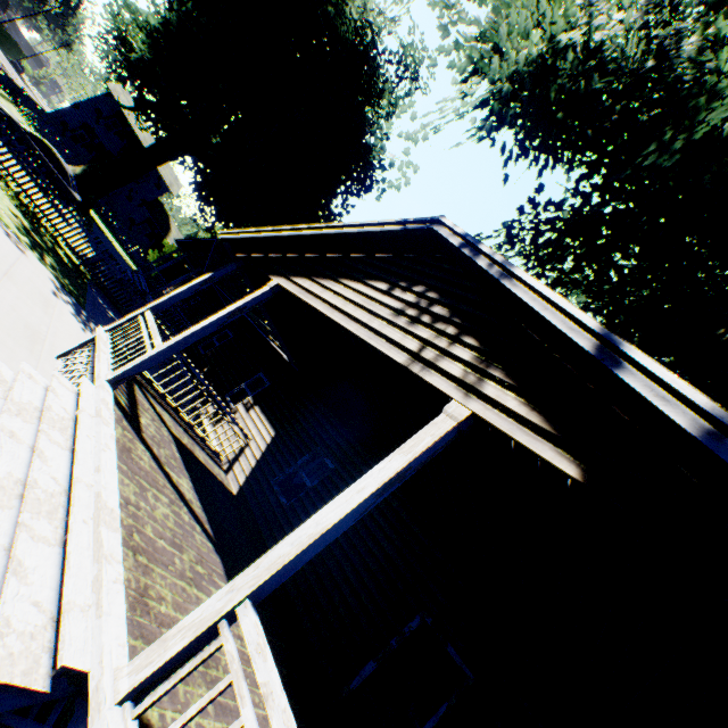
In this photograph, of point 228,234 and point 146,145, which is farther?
point 146,145

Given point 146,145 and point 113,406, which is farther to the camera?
point 146,145

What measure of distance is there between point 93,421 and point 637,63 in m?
10.6

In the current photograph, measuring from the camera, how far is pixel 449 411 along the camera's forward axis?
349 centimetres

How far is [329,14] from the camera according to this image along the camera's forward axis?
2447cm

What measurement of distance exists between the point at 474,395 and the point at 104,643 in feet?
11.8

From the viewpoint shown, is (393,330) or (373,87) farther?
(373,87)

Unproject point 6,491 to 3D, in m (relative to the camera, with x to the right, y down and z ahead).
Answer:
(-3.42, 1.22, 3.48)

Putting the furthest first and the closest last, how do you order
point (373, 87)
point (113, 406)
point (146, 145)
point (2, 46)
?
point (2, 46), point (146, 145), point (373, 87), point (113, 406)

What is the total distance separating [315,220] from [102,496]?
108ft

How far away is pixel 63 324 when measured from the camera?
9.35 m

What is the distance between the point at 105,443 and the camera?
474 centimetres

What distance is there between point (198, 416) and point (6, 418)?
9468 millimetres

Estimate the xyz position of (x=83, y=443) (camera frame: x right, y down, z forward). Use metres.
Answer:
(-3.43, 0.97, 4.45)

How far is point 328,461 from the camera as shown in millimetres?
9883

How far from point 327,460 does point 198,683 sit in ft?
21.1

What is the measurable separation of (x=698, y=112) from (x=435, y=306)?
16.1ft

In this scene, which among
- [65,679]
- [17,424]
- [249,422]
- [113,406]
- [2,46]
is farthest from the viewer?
[2,46]

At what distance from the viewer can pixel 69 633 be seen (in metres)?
2.63

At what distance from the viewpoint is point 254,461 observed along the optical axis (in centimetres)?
1072

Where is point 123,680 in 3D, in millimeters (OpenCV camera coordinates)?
(-1701, 2240, 2574)

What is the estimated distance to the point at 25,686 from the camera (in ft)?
7.71

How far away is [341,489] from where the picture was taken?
359 inches
